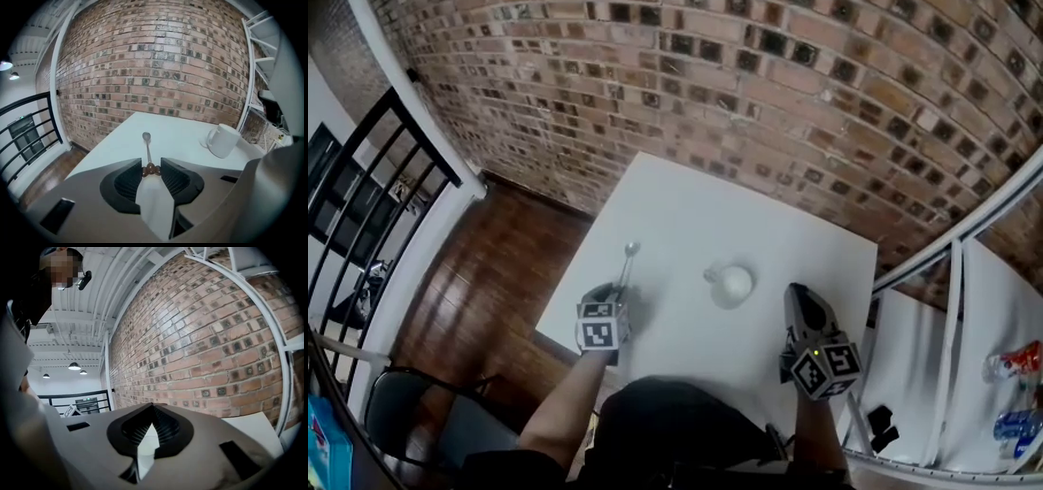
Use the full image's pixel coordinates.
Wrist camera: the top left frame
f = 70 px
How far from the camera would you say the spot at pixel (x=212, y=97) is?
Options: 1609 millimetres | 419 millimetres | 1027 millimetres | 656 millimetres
419 millimetres
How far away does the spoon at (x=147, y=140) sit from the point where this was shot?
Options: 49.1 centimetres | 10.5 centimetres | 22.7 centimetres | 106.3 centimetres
22.7 centimetres
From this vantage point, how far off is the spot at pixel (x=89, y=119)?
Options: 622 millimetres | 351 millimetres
622 millimetres
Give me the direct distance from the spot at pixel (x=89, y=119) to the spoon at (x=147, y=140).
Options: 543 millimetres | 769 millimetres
769 millimetres
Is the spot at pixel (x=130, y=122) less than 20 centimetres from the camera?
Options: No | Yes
No
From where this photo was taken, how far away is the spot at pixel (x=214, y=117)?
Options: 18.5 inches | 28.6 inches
18.5 inches
